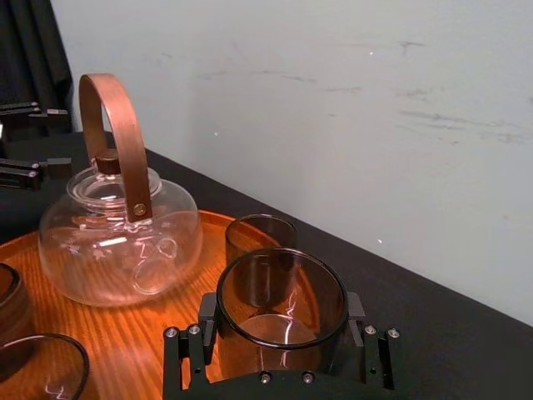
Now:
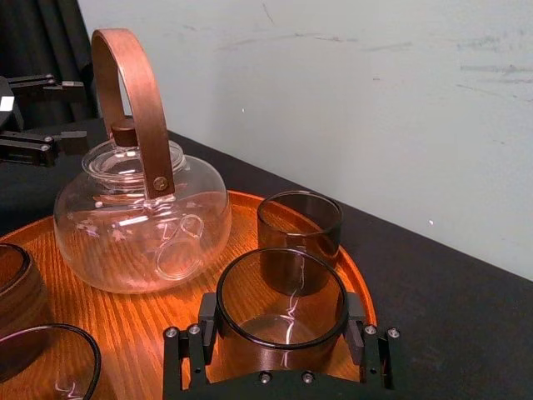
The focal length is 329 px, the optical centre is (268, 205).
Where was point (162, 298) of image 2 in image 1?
[138, 311]
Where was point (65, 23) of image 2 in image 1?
[41, 39]
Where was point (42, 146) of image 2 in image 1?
[29, 172]
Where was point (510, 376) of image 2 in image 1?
[430, 370]
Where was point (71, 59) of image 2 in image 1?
[46, 74]
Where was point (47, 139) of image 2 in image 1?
[34, 166]
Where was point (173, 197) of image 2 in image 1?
[151, 221]
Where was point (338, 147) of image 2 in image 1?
[301, 172]
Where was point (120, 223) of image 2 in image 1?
[101, 244]
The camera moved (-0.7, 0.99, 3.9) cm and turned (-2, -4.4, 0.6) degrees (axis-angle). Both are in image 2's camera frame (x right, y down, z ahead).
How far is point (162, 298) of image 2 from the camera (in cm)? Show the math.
Match in image 1: (138, 311)
Lens distortion: small
Corrected for the turn = (138, 311) rotated by (2, 4.4, -0.6) degrees = (169, 297)
Disparity in x = 169 - 162 = 7 px, too small to triangulate
Estimated depth ≈ 25.9 cm
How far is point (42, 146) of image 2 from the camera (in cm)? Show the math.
Match in image 1: (29, 172)
Lens distortion: small
Corrected for the turn = (29, 172) rotated by (2, 4.4, -0.6) degrees = (64, 165)
Disparity in x = 64 - 42 = 22 px
Pixels from centre = 64 - 268 = -204 px
Depth = (focal length × move right - pixels from centre × move ahead) / disparity = (329 × (-0.7) - (-204) × 3.9) / 22 = (-230.3 - (-795.6)) / 22 = 565.3 / 22 = 25.7 cm
